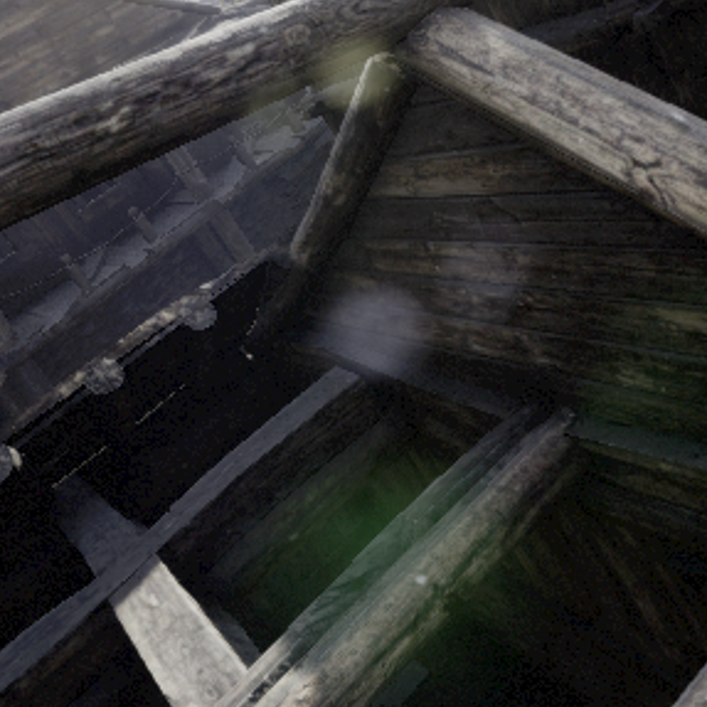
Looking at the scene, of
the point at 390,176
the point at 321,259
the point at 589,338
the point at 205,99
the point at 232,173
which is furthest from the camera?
the point at 232,173

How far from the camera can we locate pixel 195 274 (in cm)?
1802

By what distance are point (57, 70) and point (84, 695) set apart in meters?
14.2

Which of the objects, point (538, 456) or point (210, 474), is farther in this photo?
point (210, 474)

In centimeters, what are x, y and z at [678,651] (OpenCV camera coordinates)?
(237, 209, 632)

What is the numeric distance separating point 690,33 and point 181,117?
4.12m

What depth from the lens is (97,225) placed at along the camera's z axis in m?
16.8

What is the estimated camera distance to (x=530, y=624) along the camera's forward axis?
28.4 ft

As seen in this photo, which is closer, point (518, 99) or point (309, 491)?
point (518, 99)

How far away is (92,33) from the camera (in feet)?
54.4

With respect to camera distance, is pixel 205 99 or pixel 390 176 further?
pixel 390 176

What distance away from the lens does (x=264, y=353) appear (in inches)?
343

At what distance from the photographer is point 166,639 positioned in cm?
514

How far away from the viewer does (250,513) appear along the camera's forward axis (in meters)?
6.28

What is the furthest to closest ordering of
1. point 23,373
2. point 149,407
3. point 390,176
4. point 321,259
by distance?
point 23,373
point 149,407
point 321,259
point 390,176

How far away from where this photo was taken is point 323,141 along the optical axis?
16.8 m

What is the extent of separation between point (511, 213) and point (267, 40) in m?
1.66

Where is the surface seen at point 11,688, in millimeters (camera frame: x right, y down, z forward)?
(-2149, 2017, 5544)

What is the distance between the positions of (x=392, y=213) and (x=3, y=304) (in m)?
12.9

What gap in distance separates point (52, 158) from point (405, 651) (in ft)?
9.86

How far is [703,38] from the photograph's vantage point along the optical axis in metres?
5.50

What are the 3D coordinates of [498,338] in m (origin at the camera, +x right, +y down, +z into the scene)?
(0.94, -0.13, 5.19)

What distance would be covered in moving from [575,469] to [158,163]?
46.9ft
